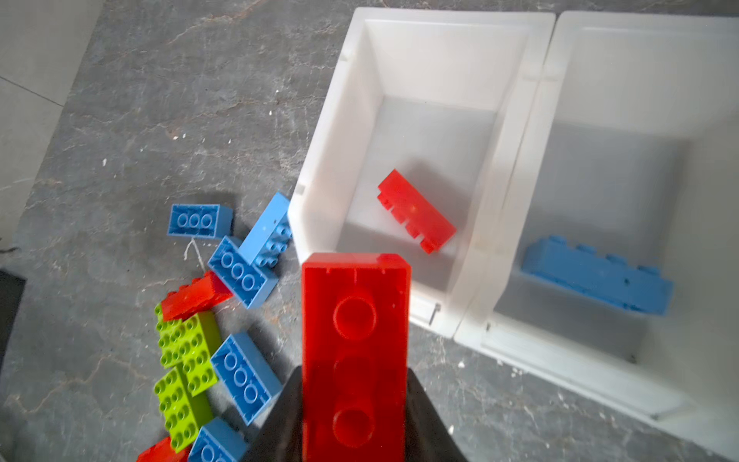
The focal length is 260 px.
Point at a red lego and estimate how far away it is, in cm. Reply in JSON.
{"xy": [355, 286], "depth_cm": 7.1}
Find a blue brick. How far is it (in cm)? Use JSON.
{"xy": [635, 289], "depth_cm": 14.6}
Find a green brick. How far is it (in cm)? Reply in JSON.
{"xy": [186, 409], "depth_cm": 23.8}
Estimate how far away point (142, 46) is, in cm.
37.0
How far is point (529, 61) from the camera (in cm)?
13.8
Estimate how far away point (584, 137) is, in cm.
19.0
